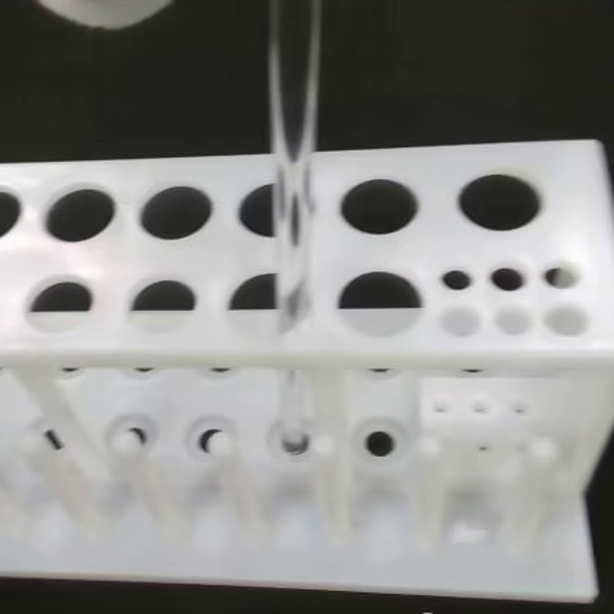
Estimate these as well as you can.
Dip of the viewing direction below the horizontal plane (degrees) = 55
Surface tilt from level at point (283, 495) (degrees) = 2
